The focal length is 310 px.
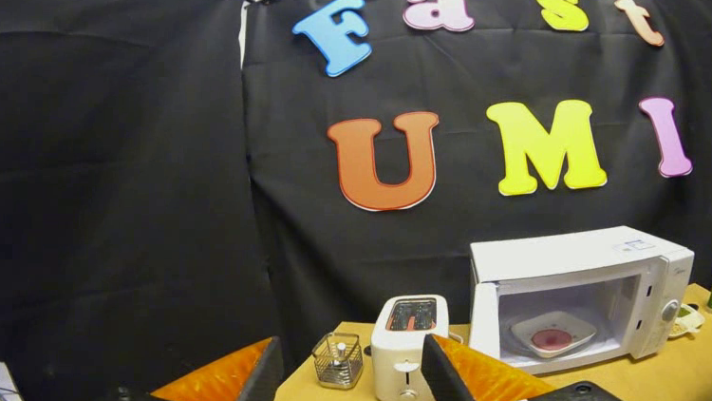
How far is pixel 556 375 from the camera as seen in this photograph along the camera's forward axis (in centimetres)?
36.9

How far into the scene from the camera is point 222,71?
31.30 inches

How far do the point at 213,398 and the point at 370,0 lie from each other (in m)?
1.120

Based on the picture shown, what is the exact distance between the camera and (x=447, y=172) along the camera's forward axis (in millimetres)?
779

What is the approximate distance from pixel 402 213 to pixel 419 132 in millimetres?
253

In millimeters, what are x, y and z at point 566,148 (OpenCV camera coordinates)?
(592, -172, 698)

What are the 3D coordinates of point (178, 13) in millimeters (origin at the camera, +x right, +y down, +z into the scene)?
(-558, -672, 655)

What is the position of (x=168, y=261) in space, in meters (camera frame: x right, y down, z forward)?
(-0.469, 0.169, 0.640)

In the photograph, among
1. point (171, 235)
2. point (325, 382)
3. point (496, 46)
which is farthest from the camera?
point (496, 46)

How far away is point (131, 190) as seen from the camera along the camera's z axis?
1.924ft

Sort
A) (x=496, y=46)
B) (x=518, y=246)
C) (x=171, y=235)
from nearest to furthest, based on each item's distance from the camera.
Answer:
(x=518, y=246), (x=171, y=235), (x=496, y=46)

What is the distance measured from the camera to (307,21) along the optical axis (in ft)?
2.794

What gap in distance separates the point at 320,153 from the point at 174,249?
49.4 centimetres

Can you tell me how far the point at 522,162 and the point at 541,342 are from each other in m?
0.526

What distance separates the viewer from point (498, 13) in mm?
720

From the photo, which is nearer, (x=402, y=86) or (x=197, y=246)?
(x=197, y=246)

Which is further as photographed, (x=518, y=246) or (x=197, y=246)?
(x=197, y=246)

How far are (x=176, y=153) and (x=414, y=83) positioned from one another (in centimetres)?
68.4

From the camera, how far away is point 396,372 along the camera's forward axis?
38.9 centimetres

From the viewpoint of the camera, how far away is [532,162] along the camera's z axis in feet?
2.387

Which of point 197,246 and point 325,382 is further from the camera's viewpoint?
point 197,246

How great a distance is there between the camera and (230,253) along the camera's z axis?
0.771 meters

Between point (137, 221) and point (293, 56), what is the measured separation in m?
0.717
